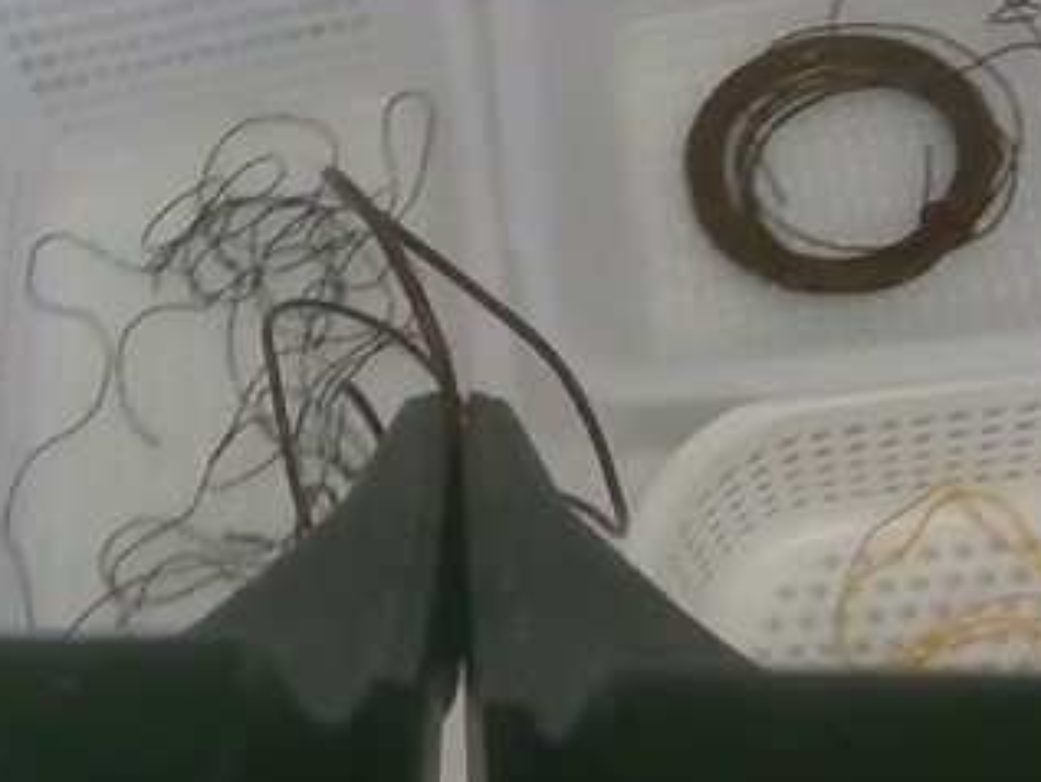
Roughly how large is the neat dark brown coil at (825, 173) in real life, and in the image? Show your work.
Physical span ≈ 13.5 cm
Edge pixels: (716, 247), (967, 79)
Span in pixels = √((967 − 716)² + (247 − 79)²) = 302 px
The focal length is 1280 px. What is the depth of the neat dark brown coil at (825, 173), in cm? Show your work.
Distance = focal length × physical span / span in pixels = 1280 × 13.5 / 302 = 57.2 cm
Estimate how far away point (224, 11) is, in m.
0.581
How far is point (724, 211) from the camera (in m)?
0.545
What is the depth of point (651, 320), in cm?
53.5
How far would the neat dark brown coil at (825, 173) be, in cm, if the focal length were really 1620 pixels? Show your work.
Distance = focal length × physical span / span in pixels = 1620 × 13.5 / 302 = 72.4 cm
